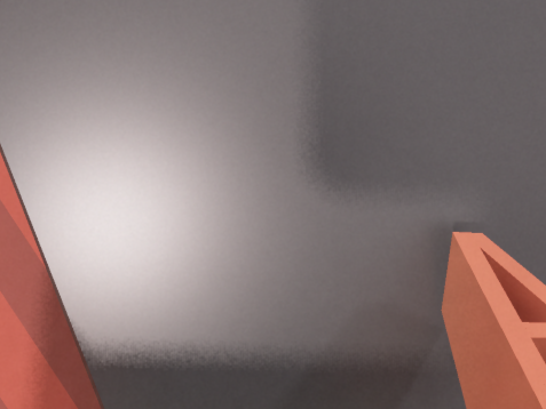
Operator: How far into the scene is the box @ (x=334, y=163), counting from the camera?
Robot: 0.120 m
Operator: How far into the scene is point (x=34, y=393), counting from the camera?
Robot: 0.168 m
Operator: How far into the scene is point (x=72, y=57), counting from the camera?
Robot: 0.119 m
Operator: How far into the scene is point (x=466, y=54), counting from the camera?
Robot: 0.118 m
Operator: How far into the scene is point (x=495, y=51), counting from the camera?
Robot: 0.118 m
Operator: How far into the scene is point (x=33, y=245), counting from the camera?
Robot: 0.166 m
